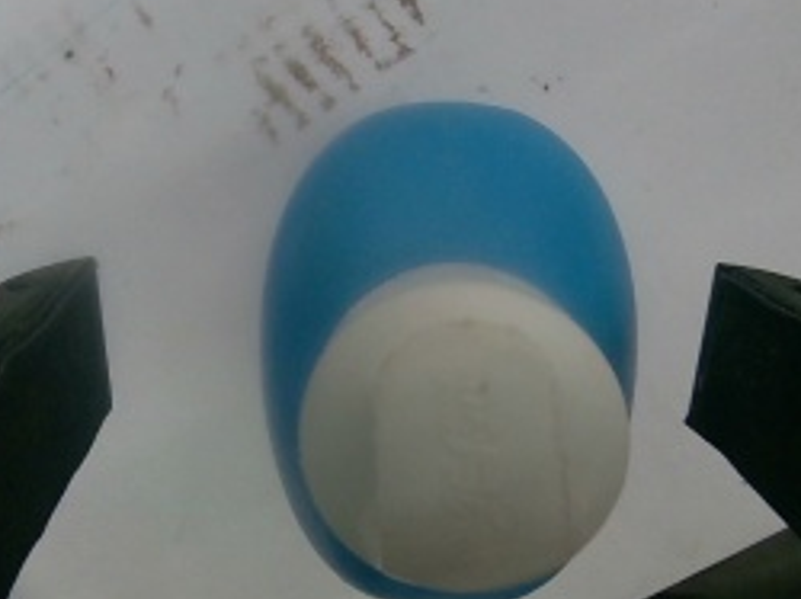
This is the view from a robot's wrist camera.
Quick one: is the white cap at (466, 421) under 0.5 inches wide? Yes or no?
no
